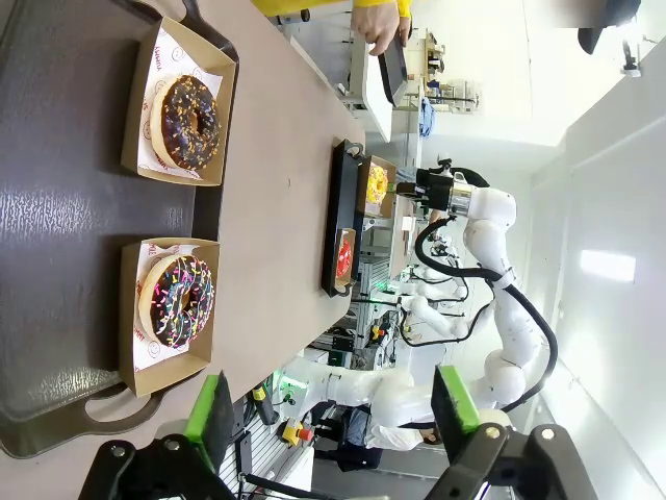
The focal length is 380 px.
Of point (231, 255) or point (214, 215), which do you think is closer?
point (214, 215)

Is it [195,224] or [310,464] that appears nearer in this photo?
[195,224]

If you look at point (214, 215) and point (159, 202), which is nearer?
point (159, 202)

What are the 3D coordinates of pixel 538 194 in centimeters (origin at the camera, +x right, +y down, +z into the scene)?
(270.6, -80.0, 440.3)

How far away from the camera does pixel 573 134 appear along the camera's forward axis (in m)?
3.37

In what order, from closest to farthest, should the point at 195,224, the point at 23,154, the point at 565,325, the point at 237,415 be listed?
1. the point at 23,154
2. the point at 195,224
3. the point at 237,415
4. the point at 565,325

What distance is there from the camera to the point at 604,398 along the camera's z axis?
2.28m

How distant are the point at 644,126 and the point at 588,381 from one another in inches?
84.76

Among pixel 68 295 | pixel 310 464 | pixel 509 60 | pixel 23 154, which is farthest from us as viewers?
pixel 509 60

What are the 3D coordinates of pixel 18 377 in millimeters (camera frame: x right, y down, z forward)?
(-236, 92, 200)

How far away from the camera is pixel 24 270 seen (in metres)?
0.21

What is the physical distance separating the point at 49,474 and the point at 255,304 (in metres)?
0.40

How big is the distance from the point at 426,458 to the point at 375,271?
107.73 inches

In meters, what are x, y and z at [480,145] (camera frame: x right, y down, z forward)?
(1.772, -1.318, 4.159)

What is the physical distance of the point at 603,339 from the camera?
2518 mm

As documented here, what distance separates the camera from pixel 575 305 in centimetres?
315.4

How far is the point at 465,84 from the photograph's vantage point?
4237 millimetres

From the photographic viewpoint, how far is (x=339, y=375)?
1068mm

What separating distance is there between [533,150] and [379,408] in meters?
4.07

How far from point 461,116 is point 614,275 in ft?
8.48

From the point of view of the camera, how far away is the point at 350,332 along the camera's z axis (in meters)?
2.80

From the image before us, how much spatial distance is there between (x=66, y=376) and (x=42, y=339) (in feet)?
0.14

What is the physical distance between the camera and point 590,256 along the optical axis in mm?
2938
